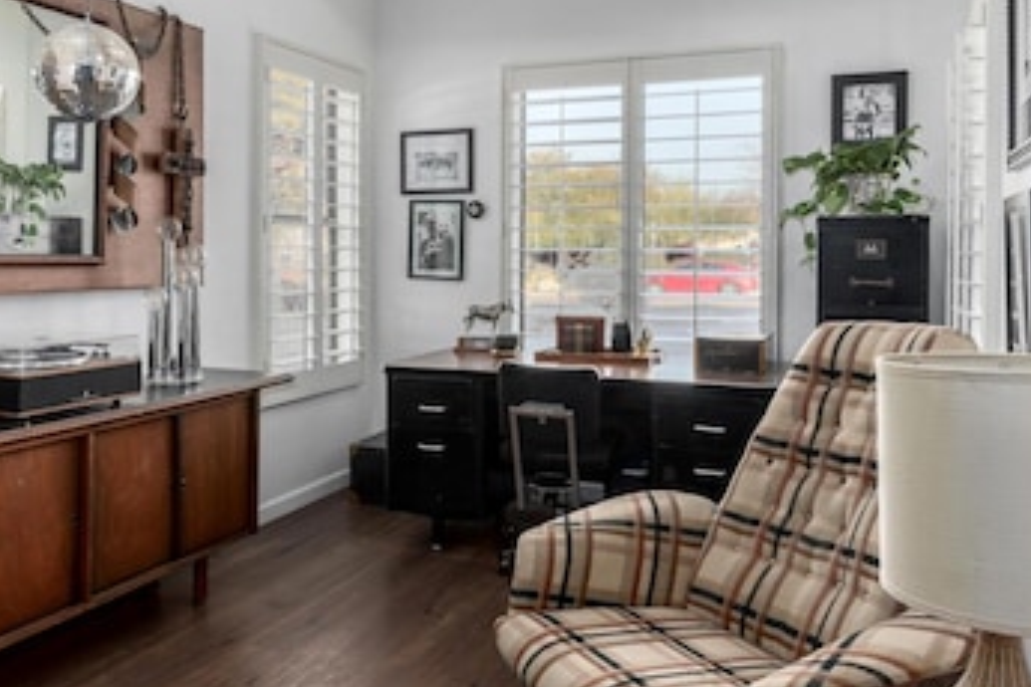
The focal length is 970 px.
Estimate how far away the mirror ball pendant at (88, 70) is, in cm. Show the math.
Endpoints: (34, 72), (142, 72)
True size ≈ 29.9 cm
Size in pixels = 142 - 34 = 108 px
Distance from the camera = focal length * true size / size in pixels = 970 * 29.9 / 108 = 268.5 cm
